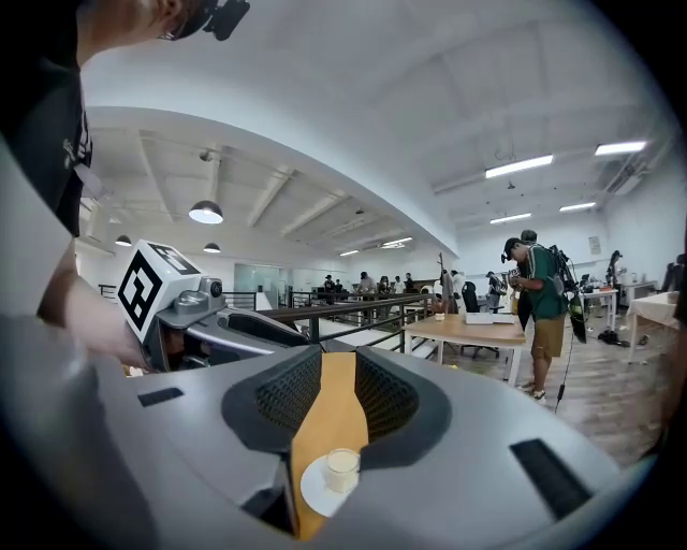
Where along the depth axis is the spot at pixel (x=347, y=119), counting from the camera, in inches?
~64.2 inches
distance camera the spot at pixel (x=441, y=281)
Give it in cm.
~256.1 centimetres
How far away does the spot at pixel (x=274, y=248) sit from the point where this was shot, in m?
~6.509 metres
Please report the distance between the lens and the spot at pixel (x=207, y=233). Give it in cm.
~491.4 centimetres
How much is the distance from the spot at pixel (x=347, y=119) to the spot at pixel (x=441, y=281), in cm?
~283.7 centimetres
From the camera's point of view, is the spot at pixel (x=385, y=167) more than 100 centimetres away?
Yes
